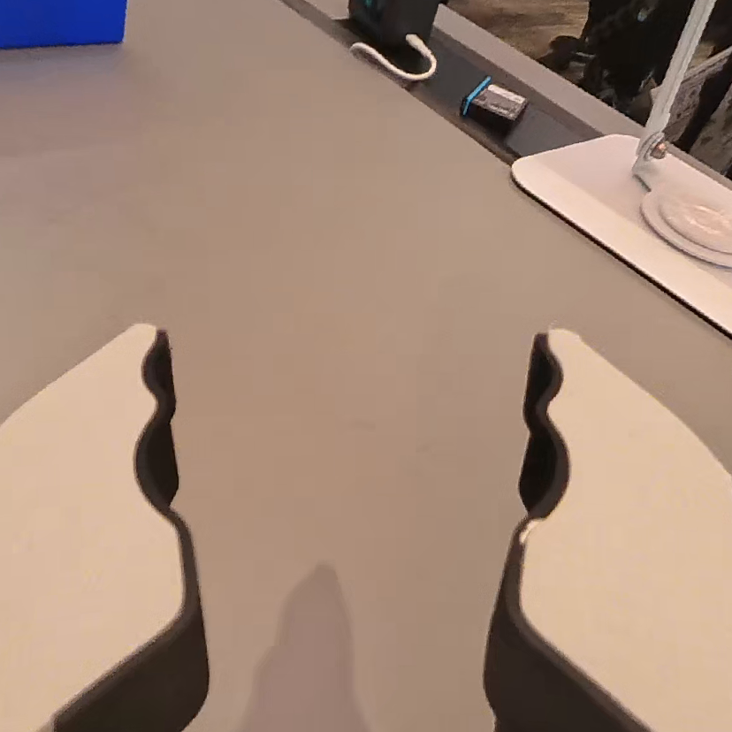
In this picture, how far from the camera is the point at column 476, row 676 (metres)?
~0.22 meters.
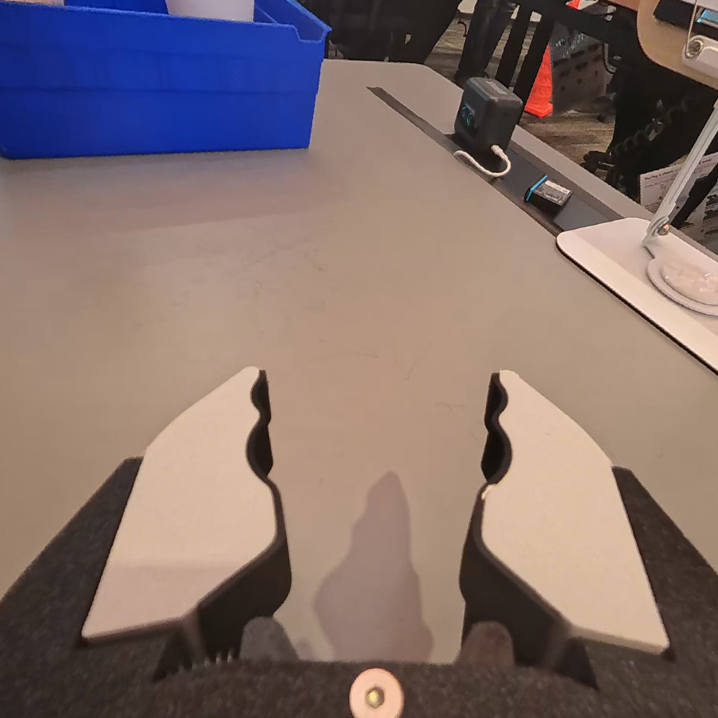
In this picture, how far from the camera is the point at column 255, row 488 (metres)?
~0.08 meters.
